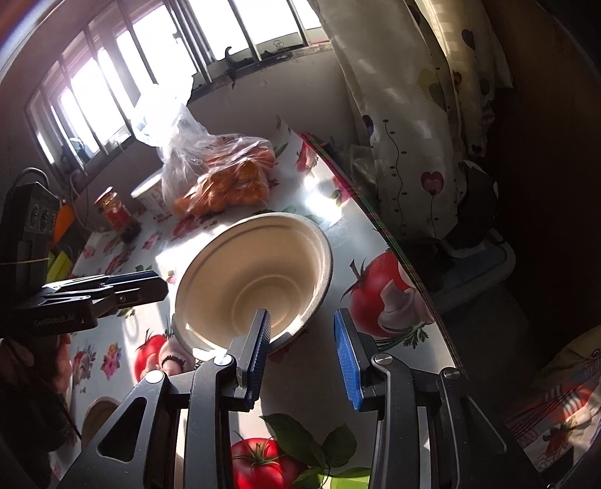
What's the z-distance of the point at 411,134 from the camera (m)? 0.309 m
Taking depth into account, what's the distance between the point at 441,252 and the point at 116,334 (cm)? 69.8 cm
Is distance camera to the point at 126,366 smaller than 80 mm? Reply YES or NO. NO
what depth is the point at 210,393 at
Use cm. 5.9 cm
